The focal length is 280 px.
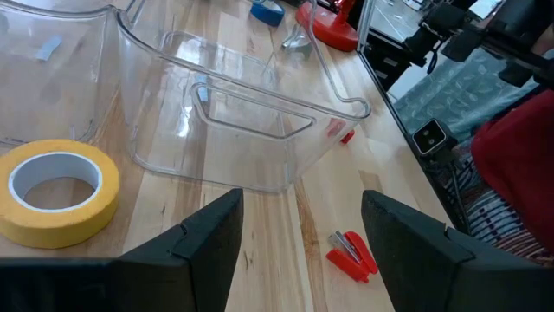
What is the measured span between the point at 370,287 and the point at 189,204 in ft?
0.568

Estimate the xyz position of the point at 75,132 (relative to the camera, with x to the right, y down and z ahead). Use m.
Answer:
(-0.166, -0.022, 0.226)

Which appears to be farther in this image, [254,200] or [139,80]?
[254,200]

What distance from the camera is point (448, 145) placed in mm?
454

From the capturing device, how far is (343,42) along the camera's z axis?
0.682m

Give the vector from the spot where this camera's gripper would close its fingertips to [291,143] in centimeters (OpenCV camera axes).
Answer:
(-0.1, -3.0, 10.0)

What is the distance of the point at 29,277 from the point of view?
0.112ft

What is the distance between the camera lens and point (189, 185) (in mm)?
236

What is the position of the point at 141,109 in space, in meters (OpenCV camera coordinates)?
(-0.092, -0.033, 0.185)

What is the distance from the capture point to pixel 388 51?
778 millimetres

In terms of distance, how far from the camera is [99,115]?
0.247 m

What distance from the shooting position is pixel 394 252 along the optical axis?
83 millimetres

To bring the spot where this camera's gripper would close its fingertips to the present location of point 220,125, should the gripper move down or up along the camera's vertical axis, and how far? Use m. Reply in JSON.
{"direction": "up", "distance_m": 0.042}

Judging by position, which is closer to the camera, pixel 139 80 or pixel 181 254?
pixel 181 254

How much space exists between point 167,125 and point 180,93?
3.4cm

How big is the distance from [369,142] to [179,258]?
417 mm

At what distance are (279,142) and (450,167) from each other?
0.366 meters

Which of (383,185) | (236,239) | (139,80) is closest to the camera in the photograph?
(236,239)

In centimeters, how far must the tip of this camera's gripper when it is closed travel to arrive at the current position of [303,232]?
15.2

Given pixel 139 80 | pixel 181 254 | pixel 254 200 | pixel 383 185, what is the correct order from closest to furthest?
1. pixel 181 254
2. pixel 139 80
3. pixel 254 200
4. pixel 383 185

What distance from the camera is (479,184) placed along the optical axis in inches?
16.15

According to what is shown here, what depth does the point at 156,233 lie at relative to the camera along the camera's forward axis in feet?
0.642

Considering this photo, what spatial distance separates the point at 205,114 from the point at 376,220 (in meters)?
0.131

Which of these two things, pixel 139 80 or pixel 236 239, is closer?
pixel 236 239

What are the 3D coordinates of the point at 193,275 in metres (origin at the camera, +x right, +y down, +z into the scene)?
(-0.019, 0.025, 0.060)

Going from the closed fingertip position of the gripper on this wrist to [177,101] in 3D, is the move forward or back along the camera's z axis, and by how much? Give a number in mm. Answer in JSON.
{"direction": "forward", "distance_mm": 67}

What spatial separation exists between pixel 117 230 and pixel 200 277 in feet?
0.500
